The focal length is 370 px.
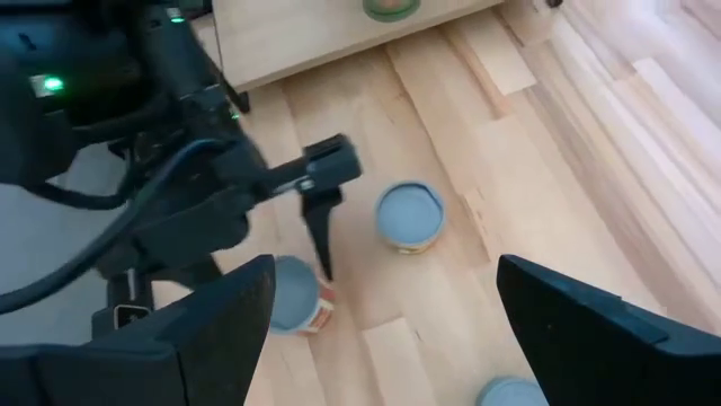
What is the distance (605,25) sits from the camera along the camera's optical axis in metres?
0.41

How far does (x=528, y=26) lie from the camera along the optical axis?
0.43 meters

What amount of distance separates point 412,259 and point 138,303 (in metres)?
0.29

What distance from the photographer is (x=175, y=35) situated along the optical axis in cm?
19.5

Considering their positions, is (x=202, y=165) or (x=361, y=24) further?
(x=361, y=24)

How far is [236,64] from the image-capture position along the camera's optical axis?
41.7 centimetres

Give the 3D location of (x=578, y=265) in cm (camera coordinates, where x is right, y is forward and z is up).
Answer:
(19.8, 32.4, -5.3)

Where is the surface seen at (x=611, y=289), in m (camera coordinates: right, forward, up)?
(0.220, 0.313, -0.072)

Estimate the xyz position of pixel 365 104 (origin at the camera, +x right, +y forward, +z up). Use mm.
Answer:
(10, 425, 118)

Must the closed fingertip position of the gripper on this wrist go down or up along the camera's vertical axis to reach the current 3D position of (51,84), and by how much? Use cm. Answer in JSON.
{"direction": "up", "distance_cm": 6.5}

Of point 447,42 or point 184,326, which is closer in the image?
point 184,326

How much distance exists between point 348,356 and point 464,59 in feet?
1.15

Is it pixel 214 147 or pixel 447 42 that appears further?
pixel 447 42

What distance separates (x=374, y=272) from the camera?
35.2 cm

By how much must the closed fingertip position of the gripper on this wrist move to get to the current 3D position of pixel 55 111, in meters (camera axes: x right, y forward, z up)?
(-0.128, 0.032, 0.056)

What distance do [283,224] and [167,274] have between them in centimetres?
15.9

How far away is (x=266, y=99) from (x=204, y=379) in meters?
0.42

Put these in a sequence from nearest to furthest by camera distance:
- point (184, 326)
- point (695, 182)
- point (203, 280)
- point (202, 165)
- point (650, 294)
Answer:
point (184, 326), point (202, 165), point (203, 280), point (650, 294), point (695, 182)

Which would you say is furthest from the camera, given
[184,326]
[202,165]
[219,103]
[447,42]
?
[447,42]

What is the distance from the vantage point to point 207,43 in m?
0.50

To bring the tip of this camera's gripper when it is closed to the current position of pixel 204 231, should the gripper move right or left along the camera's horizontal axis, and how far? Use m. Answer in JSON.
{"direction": "left", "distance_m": 0.087}

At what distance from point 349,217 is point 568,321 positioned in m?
0.30

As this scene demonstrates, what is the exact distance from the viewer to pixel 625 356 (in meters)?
0.06

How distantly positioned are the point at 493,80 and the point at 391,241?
0.23m

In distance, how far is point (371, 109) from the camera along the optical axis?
1.379 feet

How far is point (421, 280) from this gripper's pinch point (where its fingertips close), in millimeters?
243

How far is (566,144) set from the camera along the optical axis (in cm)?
36.8
